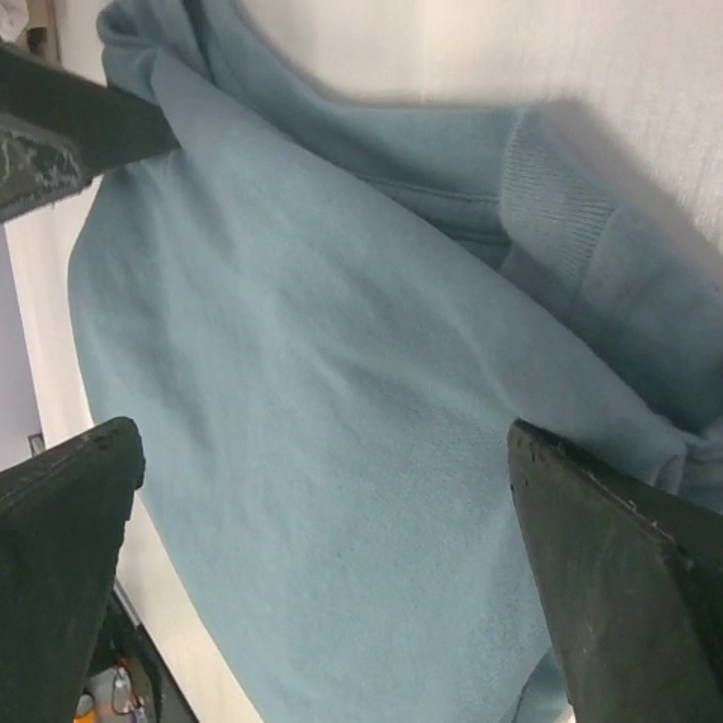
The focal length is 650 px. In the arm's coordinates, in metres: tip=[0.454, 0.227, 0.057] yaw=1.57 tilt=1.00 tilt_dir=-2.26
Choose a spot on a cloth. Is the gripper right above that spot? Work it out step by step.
Cloth: pixel (369, 282)
Going straight down, the gripper lands at: (418, 406)
Error right in the image ≈ -0.017 m
Error up in the image ≈ 0.030 m
Image right, in the arm's axes = (cos(yaw), sin(yaw)) = (cos(1.57), sin(1.57)) = (0.001, 1.000)
Image up, in the arm's axes = (-sin(yaw), cos(yaw)) = (-1.000, 0.001)
Move = error right × image right + error up × image up = -0.017 × (0.001, 1.000) + 0.030 × (-1.000, 0.001) = (-0.030, -0.017) m
Goal = tip + move = (0.454, 0.227) + (-0.030, -0.017) = (0.424, 0.210) m
Length of the move = √((-0.030)² + (-0.017)²) = 0.034 m
Lined up (within 0.02 m)? 0.034 ≥ 0.02, so no
